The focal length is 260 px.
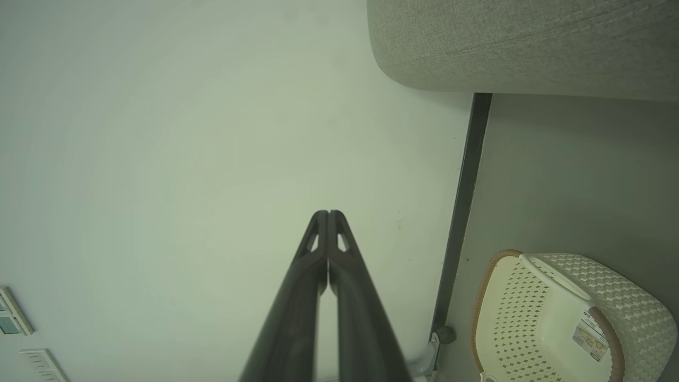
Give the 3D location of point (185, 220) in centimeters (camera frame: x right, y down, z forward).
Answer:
(-37.3, 2.3, 62.7)

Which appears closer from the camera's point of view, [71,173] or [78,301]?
[71,173]

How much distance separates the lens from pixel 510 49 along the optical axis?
0.184 m

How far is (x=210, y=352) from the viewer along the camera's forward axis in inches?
32.72

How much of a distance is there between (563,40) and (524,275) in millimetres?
466

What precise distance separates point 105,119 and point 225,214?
297mm

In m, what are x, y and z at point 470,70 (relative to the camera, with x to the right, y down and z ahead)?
(0.126, -0.137, 0.252)

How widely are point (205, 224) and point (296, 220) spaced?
0.221 m

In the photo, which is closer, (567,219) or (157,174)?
(567,219)

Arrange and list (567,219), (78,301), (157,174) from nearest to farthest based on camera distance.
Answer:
(567,219) → (157,174) → (78,301)

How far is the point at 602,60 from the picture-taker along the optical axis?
0.141 m

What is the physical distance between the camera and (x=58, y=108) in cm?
47.6

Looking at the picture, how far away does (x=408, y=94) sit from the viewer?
588 mm

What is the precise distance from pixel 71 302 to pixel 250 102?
70.9 centimetres

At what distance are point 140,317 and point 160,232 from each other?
29.5 cm

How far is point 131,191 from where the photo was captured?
0.571m

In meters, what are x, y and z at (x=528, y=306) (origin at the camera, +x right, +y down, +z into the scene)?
(0.386, 0.198, 0.529)

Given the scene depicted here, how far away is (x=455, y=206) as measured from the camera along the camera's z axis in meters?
0.740

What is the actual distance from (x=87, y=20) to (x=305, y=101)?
0.403 meters

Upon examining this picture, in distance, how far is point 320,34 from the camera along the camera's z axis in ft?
1.662

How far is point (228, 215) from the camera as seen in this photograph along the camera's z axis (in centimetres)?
64.4

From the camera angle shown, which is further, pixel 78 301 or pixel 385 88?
pixel 78 301

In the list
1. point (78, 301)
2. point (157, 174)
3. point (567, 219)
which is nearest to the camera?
point (567, 219)
